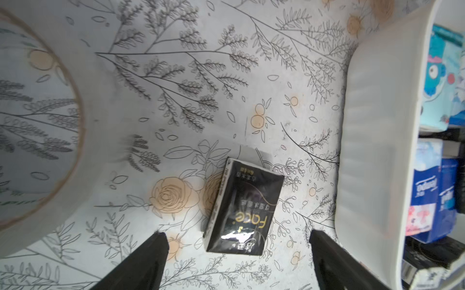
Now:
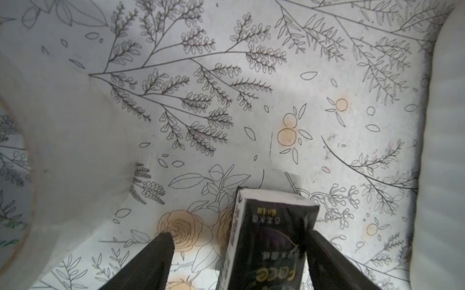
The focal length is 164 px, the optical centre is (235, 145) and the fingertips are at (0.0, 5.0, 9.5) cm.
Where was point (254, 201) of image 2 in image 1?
[239, 163]
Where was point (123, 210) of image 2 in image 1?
[120, 176]
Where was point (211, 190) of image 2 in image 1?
[199, 160]
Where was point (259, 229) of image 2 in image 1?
[240, 183]
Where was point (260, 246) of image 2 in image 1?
[240, 195]
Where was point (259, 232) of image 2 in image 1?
[240, 185]
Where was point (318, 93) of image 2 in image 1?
[279, 91]
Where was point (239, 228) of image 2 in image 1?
[226, 182]
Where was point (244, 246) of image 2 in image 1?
[229, 194]
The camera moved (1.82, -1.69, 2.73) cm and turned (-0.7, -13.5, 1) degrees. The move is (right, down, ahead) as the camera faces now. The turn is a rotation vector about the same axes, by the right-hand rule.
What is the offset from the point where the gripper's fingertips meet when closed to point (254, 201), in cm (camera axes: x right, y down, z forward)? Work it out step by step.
Same point in image 1: (239, 163)
Lens distortion: small
With the camera's turn undone = (239, 163) rotated by (0.7, 13.5, -1) degrees = (279, 161)
Shift in y = 161 - 201 = -40 px
Pixels from centre = 161 - 145 = 16 px
Depth = (focal length * move down - pixels from centre * move ahead) / shift = (164 * (-1.69) - 16 * 2.73) / (-40) = (-277.16 - 43.68) / (-40) = -320.84 / (-40) = 8.0 cm
Right of the camera = (x - centre x) * depth / focal length = (254 - 235) * 8.0 / 164 = 0.9 cm
Down from the camera = (y - centre y) * depth / focal length = (201 - 145) * 8.0 / 164 = 2.7 cm
From the fingertips = (right, down, depth) - fingertips = (0.9, 2.7, 8.0) - (0.0, 5.0, 9.5) = (0.9, -2.3, -1.5) cm
Between the fingers? no
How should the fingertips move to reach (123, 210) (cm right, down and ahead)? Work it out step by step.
Same point in image 1: (120, 176)
Lens distortion: small
With the camera's turn undone = (120, 176) rotated by (0.7, 13.5, -1) degrees = (171, 172)
Shift in x = 171 - 123 = 48 px
Pixels from centre = 171 - 235 = -64 px
Depth = (focal length * move right - pixels from centre * move ahead) / shift = (164 * 1.82 - (-64) * 2.73) / 48 = (298.48 - (-174.72)) / 48 = 473.2 / 48 = 9.9 cm
Right of the camera: about -6.7 cm
Down from the camera: about 3.6 cm
From the fingertips = (right, down, depth) - fingertips = (-6.7, 3.6, 9.9) - (0.0, 5.0, 9.5) = (-6.7, -1.4, 0.4) cm
Between the fingers? no
